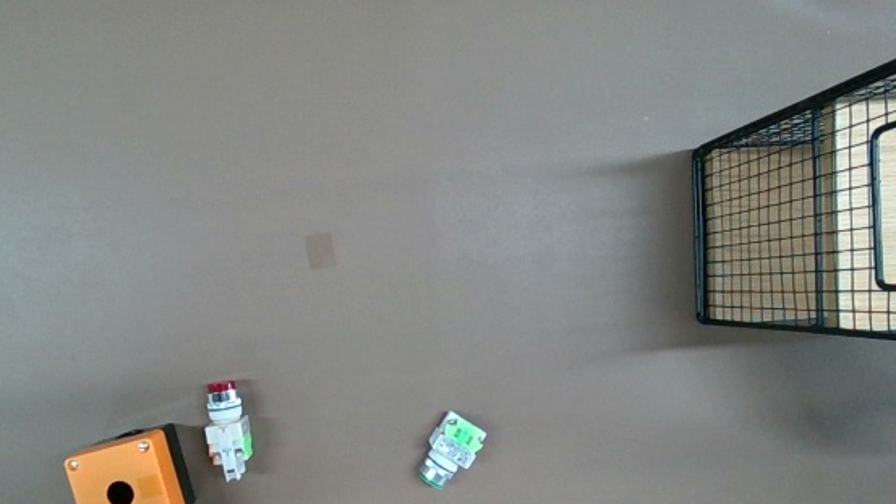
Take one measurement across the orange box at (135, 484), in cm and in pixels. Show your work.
Actual size ≈ 8.9 cm
Edges: (75, 500), (186, 472)
Size in pixels = √((186 - 75)² + (500 - 472)²) = 114 px
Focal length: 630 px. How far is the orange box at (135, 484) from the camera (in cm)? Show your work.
Distance from the camera = focal length × actual size / size in pixels = 630 × 8.9 / 114 = 49.2 cm
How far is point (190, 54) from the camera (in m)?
0.536
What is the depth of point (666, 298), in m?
0.567
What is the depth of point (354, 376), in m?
0.561
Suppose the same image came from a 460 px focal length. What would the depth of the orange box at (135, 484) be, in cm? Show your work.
Distance from the camera = focal length × actual size / size in pixels = 460 × 8.9 / 114 = 35.9 cm
